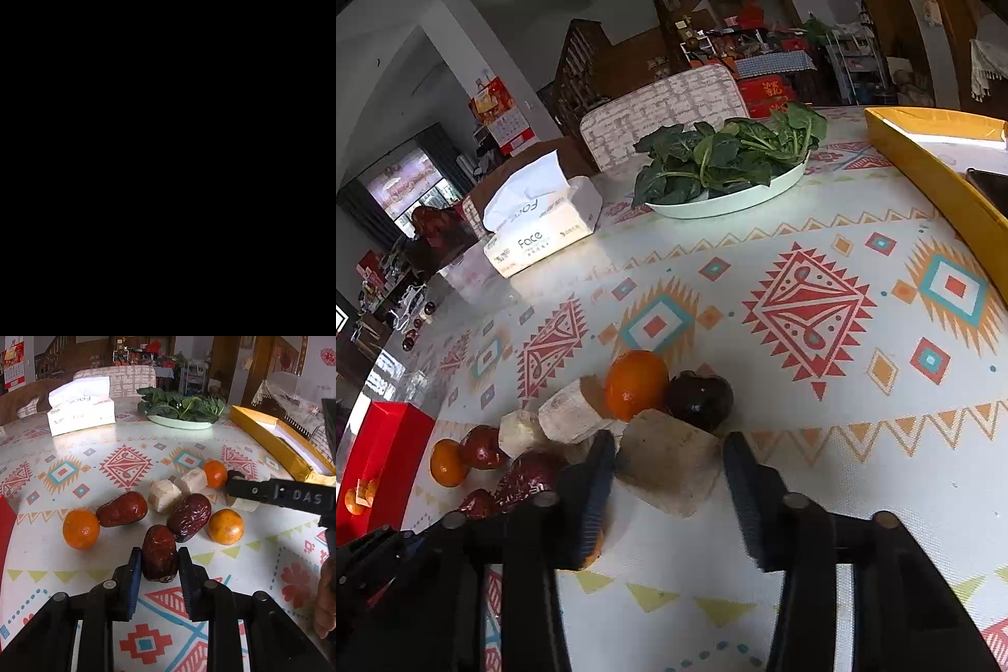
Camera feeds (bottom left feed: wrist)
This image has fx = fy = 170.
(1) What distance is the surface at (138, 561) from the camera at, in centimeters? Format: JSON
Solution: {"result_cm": 10.1}
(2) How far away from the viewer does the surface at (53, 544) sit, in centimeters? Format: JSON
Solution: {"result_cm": 13.0}
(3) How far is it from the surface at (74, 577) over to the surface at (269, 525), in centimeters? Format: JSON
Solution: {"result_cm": 21.3}
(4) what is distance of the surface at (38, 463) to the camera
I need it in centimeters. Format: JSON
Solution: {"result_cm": 20.7}
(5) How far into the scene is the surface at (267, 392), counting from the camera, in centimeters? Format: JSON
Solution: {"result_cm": 118.9}
